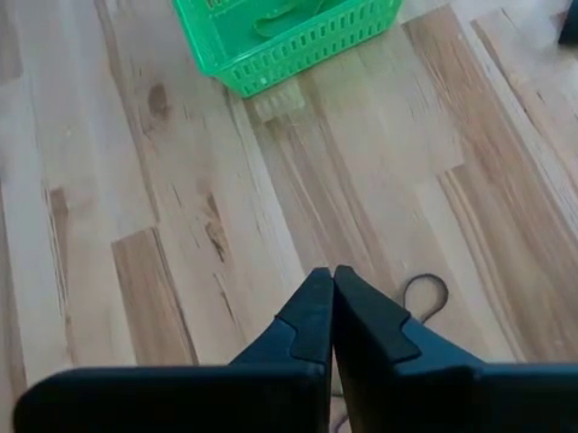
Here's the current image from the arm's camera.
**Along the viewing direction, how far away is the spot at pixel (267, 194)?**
That's 281 mm.

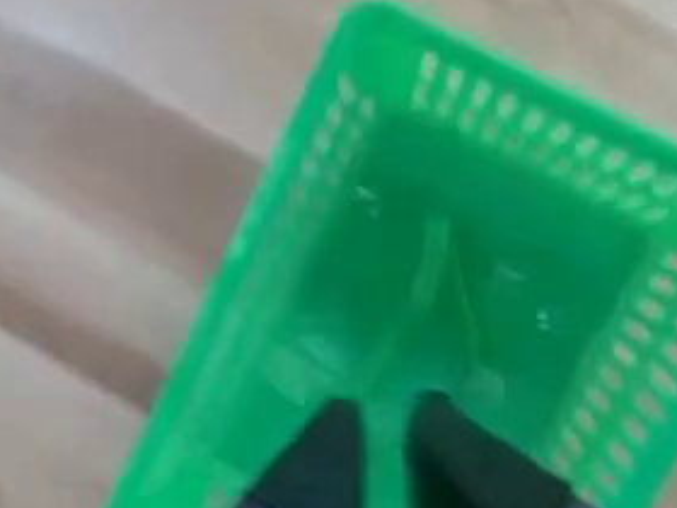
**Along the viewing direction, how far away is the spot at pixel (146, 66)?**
That's 238 mm.

